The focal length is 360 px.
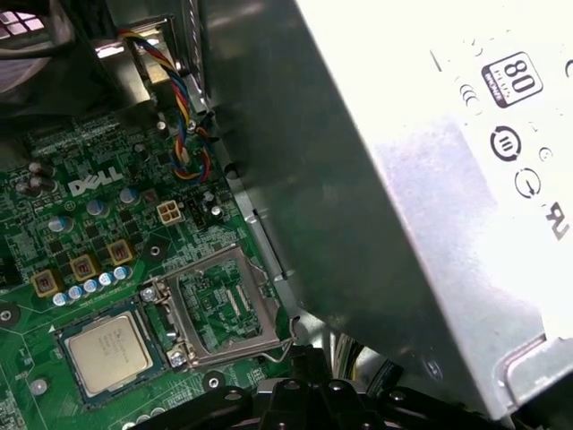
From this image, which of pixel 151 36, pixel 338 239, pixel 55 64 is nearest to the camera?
pixel 338 239

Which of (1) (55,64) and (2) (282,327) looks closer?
(1) (55,64)

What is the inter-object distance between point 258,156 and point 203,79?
0.068 metres

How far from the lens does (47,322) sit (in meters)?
0.173

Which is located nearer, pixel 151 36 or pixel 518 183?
pixel 518 183

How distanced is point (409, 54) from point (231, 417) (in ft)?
0.313

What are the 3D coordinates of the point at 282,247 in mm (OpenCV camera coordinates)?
(-2, 14, 178)

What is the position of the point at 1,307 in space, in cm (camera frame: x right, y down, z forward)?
(-13.8, 4.3, 17.0)

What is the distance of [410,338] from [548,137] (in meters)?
0.048

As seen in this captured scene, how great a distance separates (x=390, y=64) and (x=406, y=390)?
0.091 meters

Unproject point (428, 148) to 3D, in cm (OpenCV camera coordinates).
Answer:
(2.5, -1.2, 6.1)

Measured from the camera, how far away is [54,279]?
168mm

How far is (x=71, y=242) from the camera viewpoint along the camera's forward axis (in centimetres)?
17.9

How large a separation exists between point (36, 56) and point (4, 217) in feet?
0.326

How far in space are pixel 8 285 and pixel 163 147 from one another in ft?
0.333

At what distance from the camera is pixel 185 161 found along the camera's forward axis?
192 mm

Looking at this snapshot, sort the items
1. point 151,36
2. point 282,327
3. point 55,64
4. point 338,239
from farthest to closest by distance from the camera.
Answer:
point 282,327
point 151,36
point 55,64
point 338,239

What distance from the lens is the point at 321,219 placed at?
3.92 inches

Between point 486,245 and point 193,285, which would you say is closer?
point 486,245

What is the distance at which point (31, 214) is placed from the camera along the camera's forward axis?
0.178 meters

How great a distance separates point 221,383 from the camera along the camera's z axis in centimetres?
18.3

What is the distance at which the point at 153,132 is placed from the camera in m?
0.194

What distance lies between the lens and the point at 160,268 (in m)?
0.185
